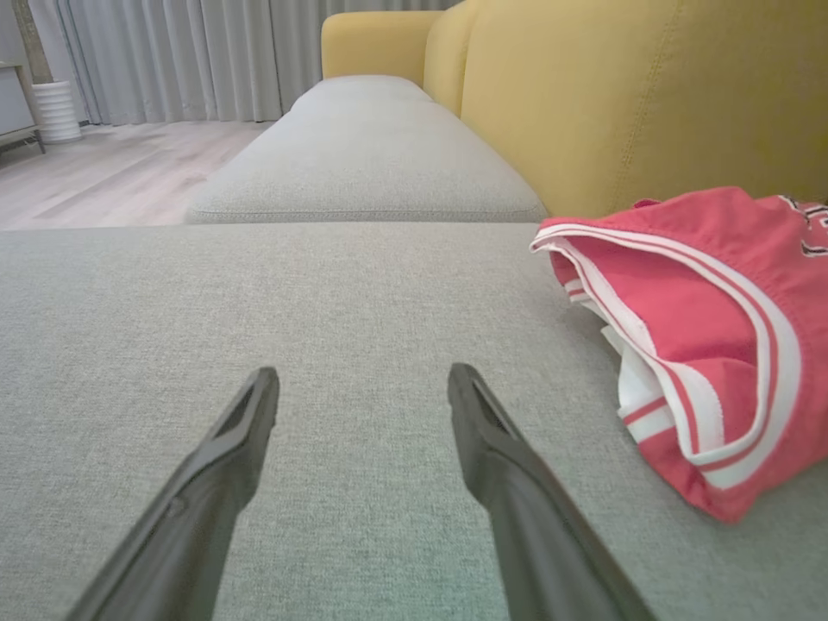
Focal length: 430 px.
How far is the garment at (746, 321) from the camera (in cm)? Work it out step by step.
Real size ≈ 14.4 cm
Edges: (675, 199), (825, 456)
Apparent size = √((825 − 675)² + (456 − 199)²) = 298 px
Distance from the camera = focal length × real size ÷ apparent size = 430 × 14.4 ÷ 298 = 20.8 cm
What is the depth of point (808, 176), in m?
0.504
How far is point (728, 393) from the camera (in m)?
0.170
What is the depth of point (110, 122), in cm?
346.9
